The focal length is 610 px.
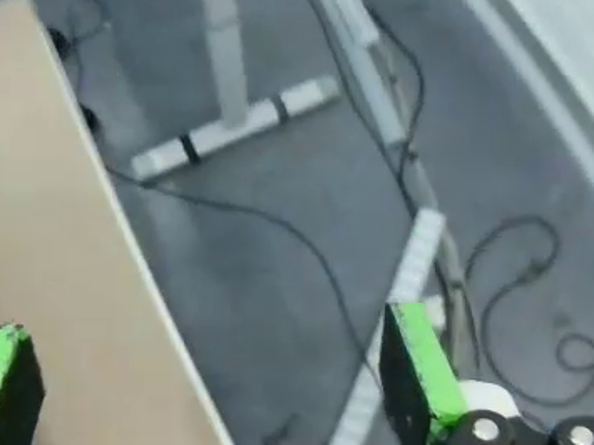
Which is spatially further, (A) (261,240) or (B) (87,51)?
(B) (87,51)

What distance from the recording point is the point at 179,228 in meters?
1.317

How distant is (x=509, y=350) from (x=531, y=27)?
784 millimetres

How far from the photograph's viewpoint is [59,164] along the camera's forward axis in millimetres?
399

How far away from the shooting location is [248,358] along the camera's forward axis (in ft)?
4.050

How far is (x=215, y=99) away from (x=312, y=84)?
232 mm

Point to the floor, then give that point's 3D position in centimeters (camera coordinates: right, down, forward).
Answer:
(492, 285), at (42.7, 13.7, 128.3)

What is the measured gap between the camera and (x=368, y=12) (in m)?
1.495

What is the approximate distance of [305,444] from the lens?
1.183 metres

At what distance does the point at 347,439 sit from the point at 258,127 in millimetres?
699

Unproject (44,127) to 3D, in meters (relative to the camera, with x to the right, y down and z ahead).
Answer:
(-0.180, -0.067, 0.408)

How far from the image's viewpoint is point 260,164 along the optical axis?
53.74 inches

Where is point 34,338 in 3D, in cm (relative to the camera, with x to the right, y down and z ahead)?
(-16.6, 7.6, 36.2)

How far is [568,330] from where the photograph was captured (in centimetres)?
125.3

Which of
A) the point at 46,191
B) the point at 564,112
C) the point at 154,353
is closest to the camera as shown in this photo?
the point at 154,353

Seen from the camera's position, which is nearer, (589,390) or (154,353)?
(154,353)

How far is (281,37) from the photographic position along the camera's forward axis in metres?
1.473

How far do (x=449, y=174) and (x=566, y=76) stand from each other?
39.7 centimetres
